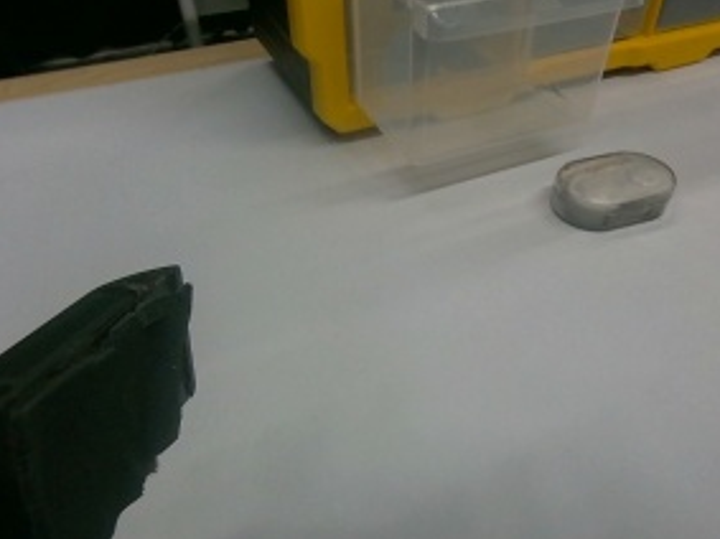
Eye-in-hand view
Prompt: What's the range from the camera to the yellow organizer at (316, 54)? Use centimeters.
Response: 29.3 centimeters

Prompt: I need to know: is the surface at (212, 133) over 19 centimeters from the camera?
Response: yes

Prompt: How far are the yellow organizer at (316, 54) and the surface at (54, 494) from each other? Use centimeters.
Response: 26.9 centimeters

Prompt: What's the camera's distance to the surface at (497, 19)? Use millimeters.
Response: 223 millimeters

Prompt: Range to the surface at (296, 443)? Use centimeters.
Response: 19.5 centimeters

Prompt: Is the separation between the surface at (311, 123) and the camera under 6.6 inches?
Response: no

